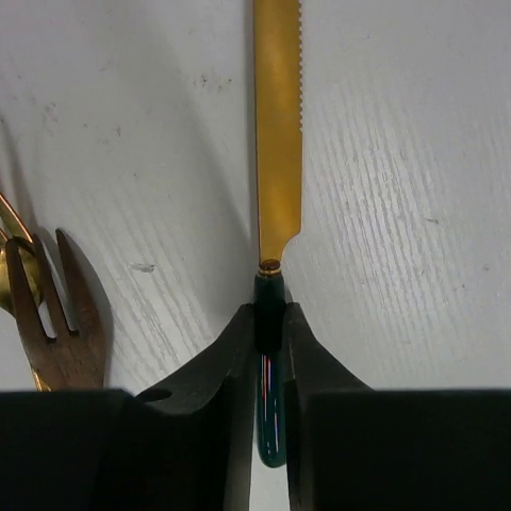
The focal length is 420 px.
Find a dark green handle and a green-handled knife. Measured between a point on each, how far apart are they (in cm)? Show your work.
Dark green handle: pixel (269, 287), depth ≈ 14.3 cm
Green-handled knife: pixel (277, 16), depth ≈ 11.8 cm
Gap in the image plane ≈ 7.8 cm
Depth gap = 14.3 - 11.8 = 2.5 cm
Distance = √(gap in the image plane² + depth gap²) = √(7.8² + 2.5²) = 8.2 cm
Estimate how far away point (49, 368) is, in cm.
14.2
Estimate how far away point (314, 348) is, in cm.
10.0
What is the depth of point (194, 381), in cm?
8.1
